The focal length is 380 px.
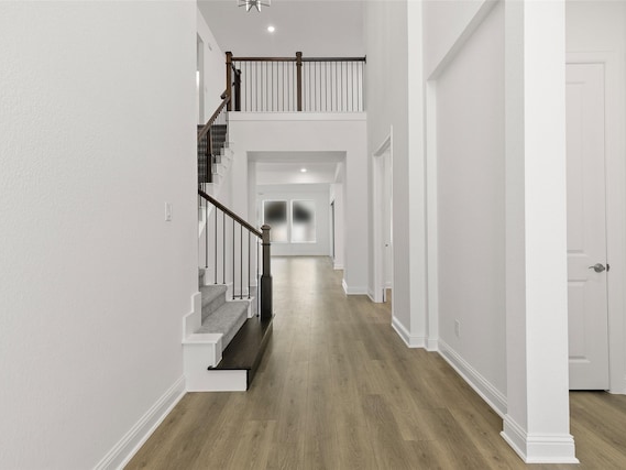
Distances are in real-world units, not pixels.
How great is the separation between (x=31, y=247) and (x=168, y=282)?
1.19 m

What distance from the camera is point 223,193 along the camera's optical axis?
6.21 m

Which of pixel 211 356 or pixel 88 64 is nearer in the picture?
pixel 88 64

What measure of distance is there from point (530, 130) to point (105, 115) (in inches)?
76.4

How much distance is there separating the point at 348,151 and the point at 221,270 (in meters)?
2.92

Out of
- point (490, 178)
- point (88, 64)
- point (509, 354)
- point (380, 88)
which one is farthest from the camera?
point (380, 88)

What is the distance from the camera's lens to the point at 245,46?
28.9 feet

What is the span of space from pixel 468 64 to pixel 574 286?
1.69 meters

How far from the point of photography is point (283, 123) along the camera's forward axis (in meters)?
6.53

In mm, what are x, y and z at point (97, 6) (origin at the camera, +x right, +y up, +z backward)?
(-927, 985, -1655)

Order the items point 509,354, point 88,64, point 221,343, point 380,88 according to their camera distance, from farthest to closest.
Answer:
point 380,88, point 221,343, point 509,354, point 88,64

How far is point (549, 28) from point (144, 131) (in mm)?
2086

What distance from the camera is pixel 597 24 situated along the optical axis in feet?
8.13

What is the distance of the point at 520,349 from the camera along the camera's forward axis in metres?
1.80

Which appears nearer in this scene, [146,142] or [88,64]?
[88,64]

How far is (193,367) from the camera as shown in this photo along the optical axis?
8.73ft

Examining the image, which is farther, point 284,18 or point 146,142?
point 284,18

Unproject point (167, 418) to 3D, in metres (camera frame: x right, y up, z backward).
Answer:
(-0.86, -1.08, -2.26)

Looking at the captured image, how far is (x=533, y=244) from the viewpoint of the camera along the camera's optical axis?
69.2 inches

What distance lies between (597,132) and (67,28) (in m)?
2.99

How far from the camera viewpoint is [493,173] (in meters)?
2.30

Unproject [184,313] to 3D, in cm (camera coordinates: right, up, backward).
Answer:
(-90, -55, -269)

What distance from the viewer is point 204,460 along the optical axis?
182 cm
